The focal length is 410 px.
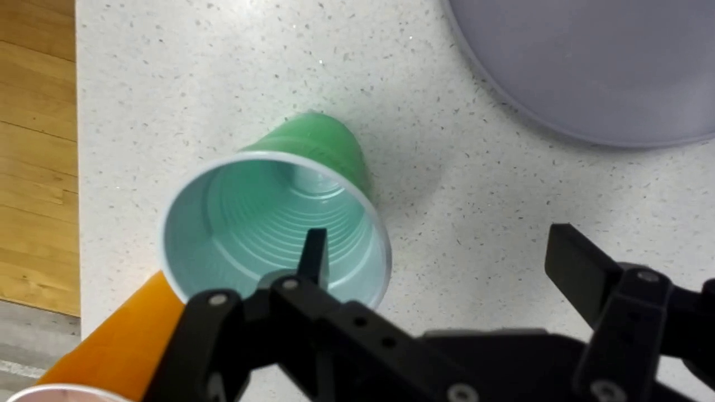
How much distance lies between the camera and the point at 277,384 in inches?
14.44

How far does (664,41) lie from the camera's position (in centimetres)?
22.6

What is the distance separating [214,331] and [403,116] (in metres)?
0.190

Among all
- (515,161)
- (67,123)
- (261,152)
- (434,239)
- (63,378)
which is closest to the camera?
(261,152)

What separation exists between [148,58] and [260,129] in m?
0.076

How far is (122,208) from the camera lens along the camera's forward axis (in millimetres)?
290

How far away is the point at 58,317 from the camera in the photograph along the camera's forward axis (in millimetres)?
1483

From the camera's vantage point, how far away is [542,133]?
0.256 meters

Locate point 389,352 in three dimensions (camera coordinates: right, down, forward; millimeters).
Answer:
(6, 30, 80)

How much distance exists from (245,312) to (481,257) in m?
0.223

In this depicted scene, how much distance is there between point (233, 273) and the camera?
197 mm

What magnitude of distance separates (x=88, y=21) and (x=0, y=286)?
1713 millimetres

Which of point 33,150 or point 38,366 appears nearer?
point 33,150

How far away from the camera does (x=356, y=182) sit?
6.15 inches

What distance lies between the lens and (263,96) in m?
0.251

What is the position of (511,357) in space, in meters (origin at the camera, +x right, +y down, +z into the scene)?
(0.032, 0.034, 0.086)

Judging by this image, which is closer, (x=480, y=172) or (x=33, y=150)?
(x=480, y=172)

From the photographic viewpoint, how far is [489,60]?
8.91 inches

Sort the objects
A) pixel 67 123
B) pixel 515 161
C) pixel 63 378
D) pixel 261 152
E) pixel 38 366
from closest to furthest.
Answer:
pixel 261 152, pixel 63 378, pixel 515 161, pixel 67 123, pixel 38 366

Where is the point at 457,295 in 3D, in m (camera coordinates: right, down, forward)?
(0.074, 0.076, 0.315)

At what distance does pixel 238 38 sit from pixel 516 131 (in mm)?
177

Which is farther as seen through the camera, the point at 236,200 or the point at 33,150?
the point at 33,150

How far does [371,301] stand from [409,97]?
13.3 cm
